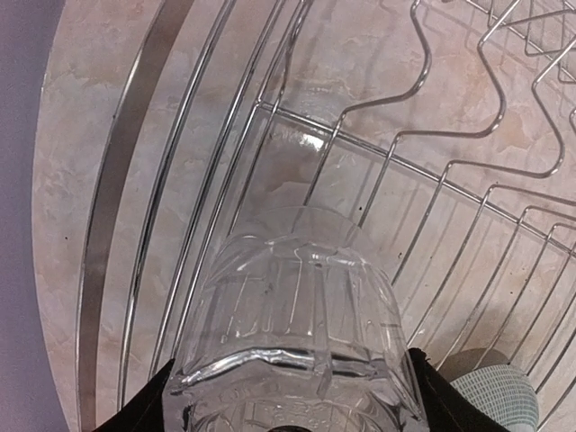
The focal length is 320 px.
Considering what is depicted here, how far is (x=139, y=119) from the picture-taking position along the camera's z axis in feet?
0.582

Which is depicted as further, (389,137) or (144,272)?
(144,272)

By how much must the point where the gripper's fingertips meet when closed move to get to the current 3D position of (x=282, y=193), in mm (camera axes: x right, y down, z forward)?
(-5, -64, 88)

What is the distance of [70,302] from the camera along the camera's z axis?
20.5 cm

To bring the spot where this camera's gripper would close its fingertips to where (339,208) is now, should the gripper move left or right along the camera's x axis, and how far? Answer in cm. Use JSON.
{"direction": "right", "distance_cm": 2.8}

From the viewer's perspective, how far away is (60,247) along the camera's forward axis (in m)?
0.196

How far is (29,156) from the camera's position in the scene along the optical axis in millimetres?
185

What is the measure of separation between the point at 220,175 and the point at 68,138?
0.386ft

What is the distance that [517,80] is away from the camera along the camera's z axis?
162 millimetres

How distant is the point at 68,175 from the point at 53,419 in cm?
29.5

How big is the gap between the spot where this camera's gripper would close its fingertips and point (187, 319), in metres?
0.128

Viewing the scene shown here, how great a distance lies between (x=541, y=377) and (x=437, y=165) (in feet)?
0.769

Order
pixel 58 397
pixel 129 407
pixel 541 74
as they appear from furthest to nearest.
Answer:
pixel 58 397 > pixel 541 74 > pixel 129 407

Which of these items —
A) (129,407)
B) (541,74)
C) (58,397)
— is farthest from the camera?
(58,397)

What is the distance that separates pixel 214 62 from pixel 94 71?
0.287 feet

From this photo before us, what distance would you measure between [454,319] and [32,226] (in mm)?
325

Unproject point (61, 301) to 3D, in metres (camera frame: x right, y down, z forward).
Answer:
(-0.183, 0.068, 0.205)

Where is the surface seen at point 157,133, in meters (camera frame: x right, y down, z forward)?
(-0.080, -0.051, 0.179)

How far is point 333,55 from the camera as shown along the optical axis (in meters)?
0.167

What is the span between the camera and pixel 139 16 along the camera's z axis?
165 mm

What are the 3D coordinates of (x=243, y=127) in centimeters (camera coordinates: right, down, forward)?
(-2.6, -5.1, 17.6)

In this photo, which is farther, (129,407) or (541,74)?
(541,74)

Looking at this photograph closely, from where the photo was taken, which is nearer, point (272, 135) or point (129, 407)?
point (129, 407)

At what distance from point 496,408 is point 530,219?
12.9cm

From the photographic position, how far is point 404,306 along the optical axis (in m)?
0.193

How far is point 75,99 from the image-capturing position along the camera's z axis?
0.176 m

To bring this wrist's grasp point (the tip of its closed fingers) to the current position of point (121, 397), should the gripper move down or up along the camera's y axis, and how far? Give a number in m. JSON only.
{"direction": "down", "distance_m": 0.108}
